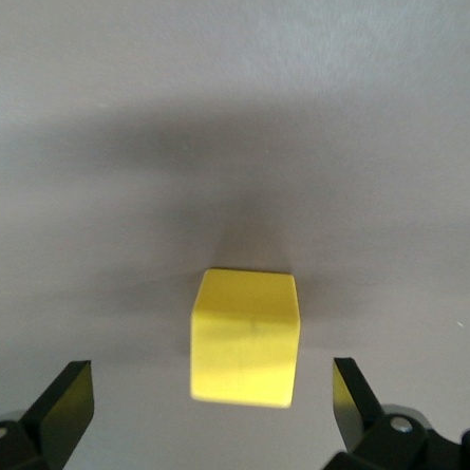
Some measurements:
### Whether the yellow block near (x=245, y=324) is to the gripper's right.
Yes

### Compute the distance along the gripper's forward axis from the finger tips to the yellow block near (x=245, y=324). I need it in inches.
Looks like 1.2 inches.

